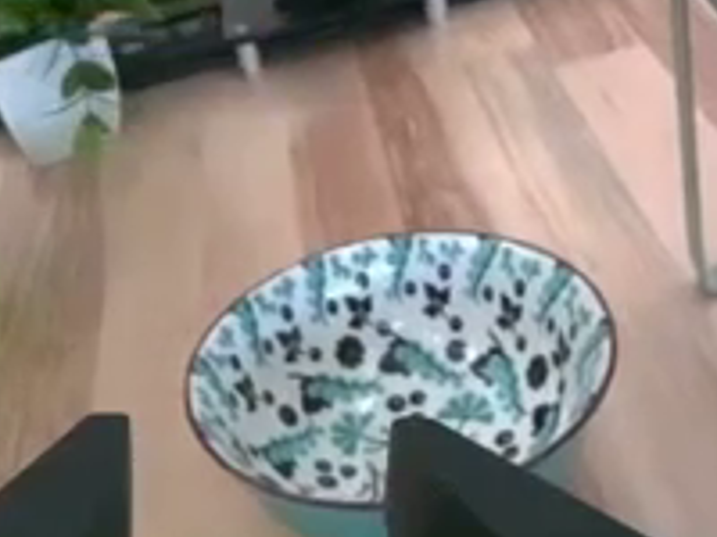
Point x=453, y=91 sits 59.3 centimeters from the camera.
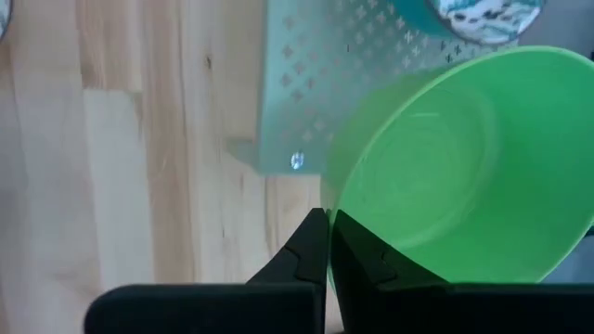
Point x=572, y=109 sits 12.1 centimeters from the camera.
